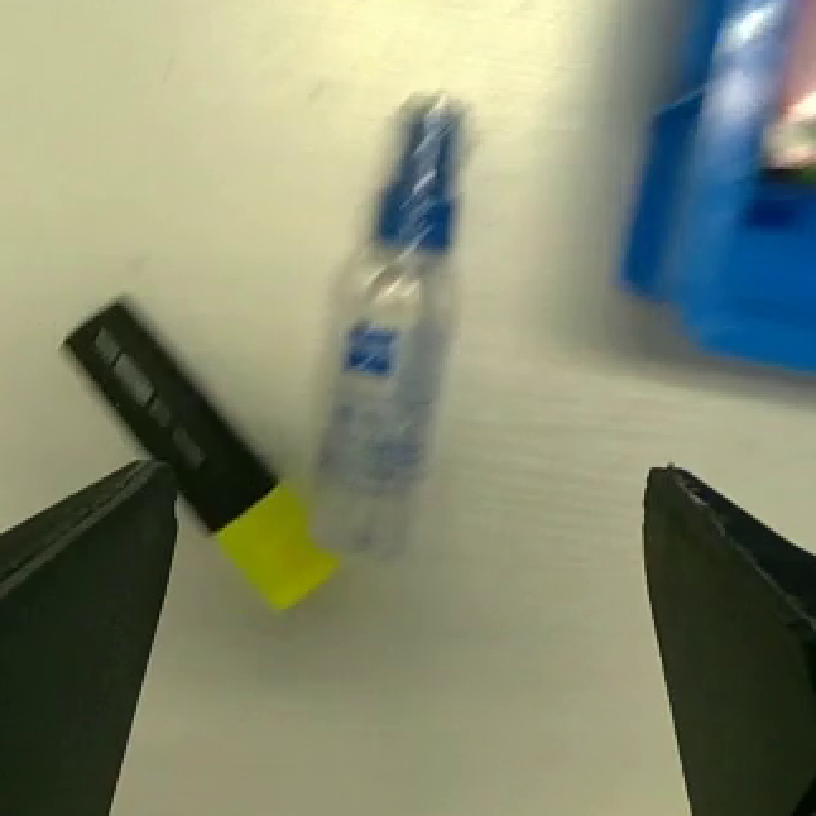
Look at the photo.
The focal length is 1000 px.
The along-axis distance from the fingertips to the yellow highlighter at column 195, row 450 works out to 8.6 centimeters.
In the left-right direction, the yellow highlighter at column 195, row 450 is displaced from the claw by 6.7 centimeters left.
